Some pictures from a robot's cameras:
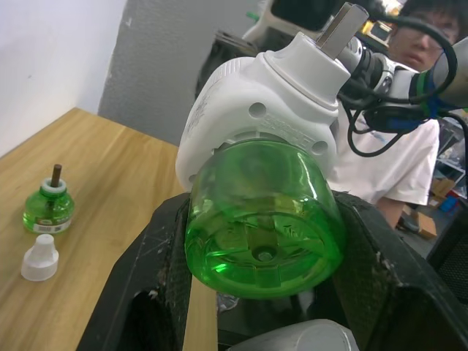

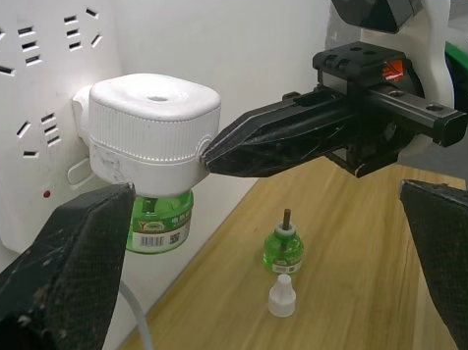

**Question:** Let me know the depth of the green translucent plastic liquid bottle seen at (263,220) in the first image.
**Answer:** 7.0 cm

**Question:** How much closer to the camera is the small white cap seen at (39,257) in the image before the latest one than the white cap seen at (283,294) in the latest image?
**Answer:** 12.5 cm

